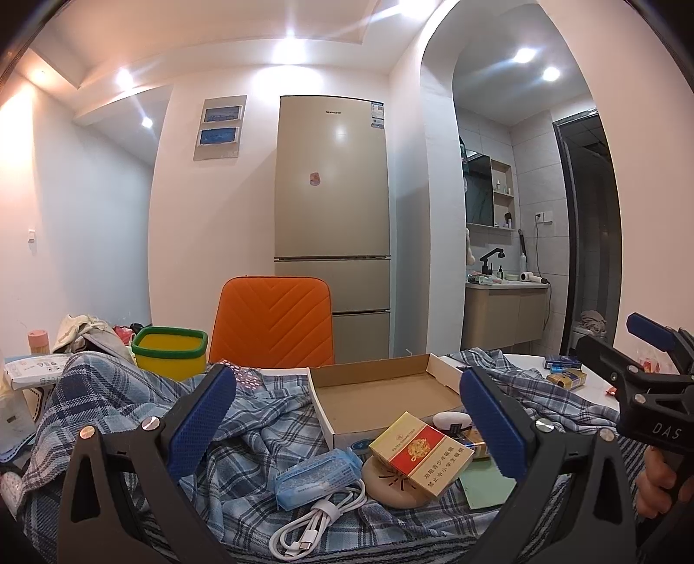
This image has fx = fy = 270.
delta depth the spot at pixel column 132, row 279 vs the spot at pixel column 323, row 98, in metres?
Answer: 1.43 metres.
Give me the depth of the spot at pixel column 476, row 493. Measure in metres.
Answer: 0.18 metres.
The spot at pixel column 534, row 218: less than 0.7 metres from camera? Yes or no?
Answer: No.
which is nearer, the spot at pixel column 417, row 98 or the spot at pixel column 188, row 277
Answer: The spot at pixel column 417, row 98.
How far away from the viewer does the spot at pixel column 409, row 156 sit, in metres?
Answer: 1.46 metres.
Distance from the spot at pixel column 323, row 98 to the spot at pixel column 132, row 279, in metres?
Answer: 2.98 metres.
